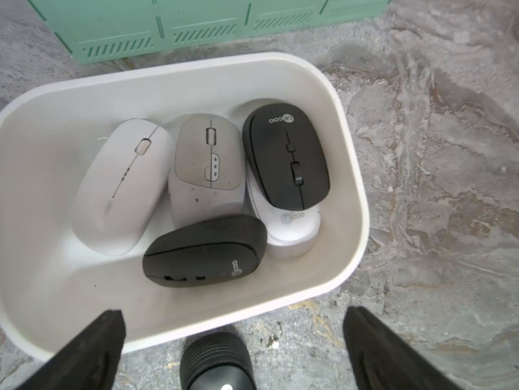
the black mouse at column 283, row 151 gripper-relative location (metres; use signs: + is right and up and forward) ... (0.04, 0.02, 0.11)
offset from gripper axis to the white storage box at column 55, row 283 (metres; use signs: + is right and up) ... (-0.13, -0.06)
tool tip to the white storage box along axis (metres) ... 0.06
